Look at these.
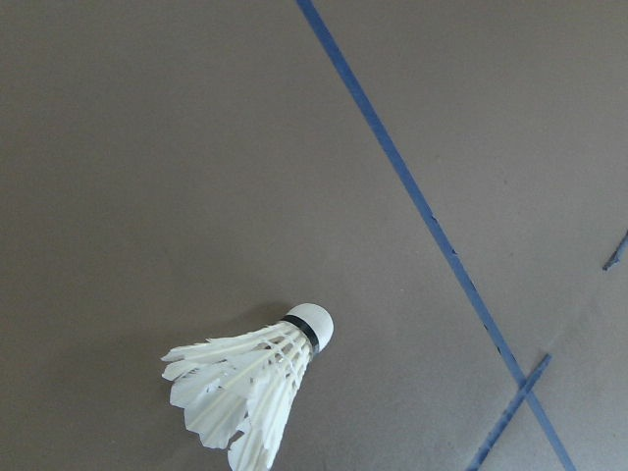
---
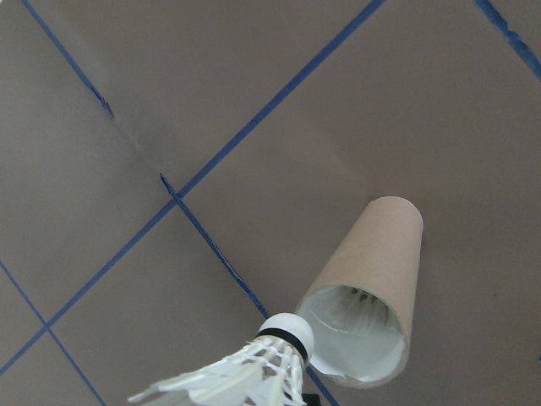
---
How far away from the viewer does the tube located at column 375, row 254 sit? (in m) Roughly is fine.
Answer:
Around 0.26 metres.
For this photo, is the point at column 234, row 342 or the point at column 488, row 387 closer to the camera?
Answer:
the point at column 488, row 387
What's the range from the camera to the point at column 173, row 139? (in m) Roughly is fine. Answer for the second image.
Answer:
About 0.51 metres.
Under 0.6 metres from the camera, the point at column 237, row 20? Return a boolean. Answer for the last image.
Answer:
true
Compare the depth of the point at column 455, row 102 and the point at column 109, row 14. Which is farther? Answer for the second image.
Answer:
The point at column 109, row 14 is the farther one.
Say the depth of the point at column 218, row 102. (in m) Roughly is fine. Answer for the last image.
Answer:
The depth is 0.47 metres.
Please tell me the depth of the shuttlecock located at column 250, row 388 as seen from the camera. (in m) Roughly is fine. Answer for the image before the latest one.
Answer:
The depth is 0.20 metres.
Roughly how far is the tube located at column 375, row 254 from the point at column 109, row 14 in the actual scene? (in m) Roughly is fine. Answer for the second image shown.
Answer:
They're about 0.45 metres apart.
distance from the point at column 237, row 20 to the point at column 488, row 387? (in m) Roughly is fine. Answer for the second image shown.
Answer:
About 0.48 metres apart.
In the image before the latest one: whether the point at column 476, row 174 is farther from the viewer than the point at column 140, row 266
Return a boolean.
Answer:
true
